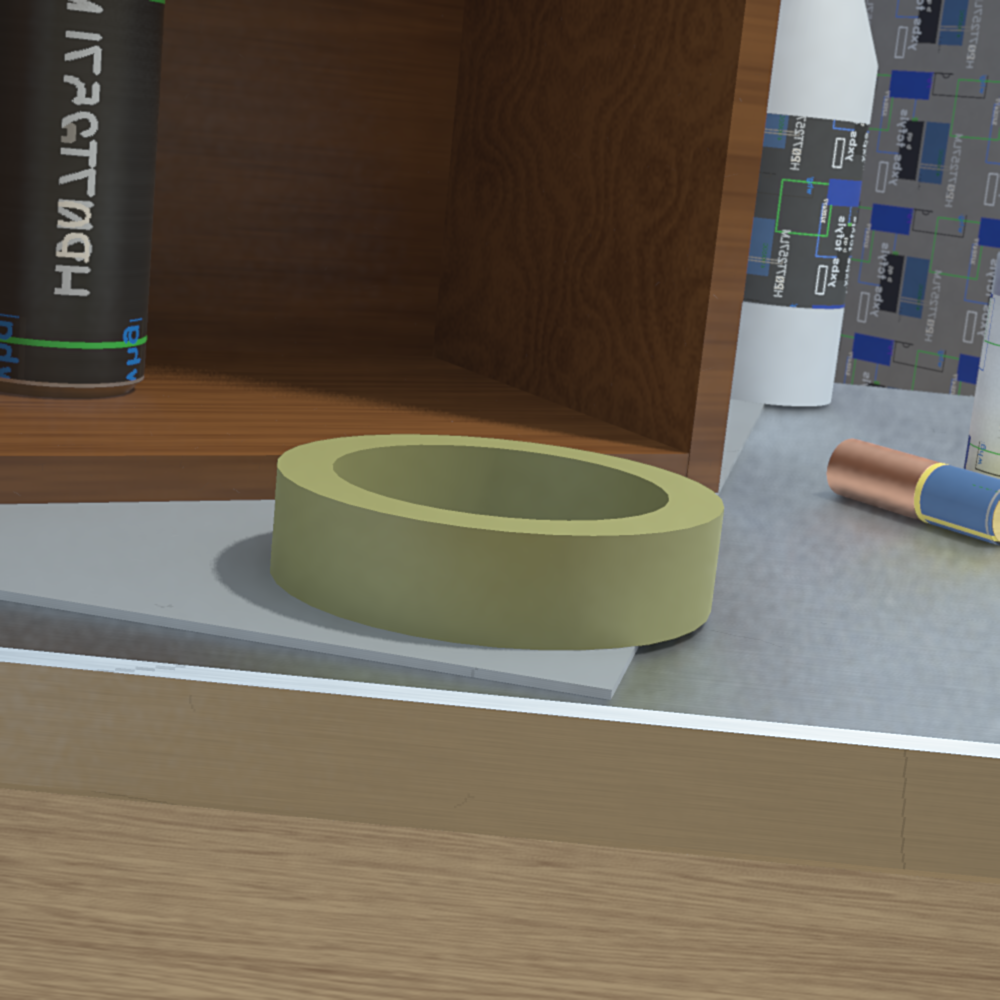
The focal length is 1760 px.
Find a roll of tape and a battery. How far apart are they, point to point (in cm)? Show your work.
Roll of tape: at (494, 558), depth ≈ 34.9 cm
Battery: at (917, 488), depth ≈ 51.8 cm
Gap across the image ≈ 12.5 cm
Depth gap = 51.8 - 34.9 = 16.9 cm
Total distance = √(gap across the image² + depth gap²) = √(12.5² + 16.9²) = 21.0 cm
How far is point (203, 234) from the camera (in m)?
0.617
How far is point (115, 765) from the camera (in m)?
0.332
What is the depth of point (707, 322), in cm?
51.2
